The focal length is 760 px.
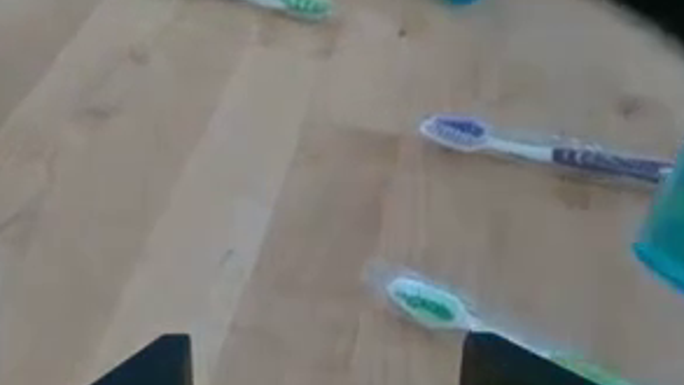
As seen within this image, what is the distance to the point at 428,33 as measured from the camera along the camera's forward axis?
457 mm

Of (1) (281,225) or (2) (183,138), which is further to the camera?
(2) (183,138)

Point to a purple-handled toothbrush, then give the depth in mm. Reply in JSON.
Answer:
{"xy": [542, 152], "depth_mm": 384}

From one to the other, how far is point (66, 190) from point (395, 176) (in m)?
0.152

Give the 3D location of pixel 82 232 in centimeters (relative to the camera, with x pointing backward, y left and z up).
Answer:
(-31.2, 11.1, -1.7)

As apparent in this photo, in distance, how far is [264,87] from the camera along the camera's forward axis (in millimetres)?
401

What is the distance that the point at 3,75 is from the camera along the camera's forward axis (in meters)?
0.379

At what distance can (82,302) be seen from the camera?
0.287 metres

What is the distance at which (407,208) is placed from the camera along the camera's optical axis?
349 mm

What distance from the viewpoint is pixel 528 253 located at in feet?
1.114

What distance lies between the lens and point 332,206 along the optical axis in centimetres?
34.4

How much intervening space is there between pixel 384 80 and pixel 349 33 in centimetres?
4.7

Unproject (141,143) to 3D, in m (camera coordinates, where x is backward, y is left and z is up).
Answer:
(-0.356, 0.097, 0.024)

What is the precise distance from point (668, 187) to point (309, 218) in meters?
0.147

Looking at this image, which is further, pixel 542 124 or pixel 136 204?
pixel 542 124

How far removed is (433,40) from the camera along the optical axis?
1.481 ft

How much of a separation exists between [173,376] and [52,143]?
29.0 cm

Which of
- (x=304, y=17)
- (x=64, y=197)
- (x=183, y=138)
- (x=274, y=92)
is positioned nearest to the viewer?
(x=64, y=197)
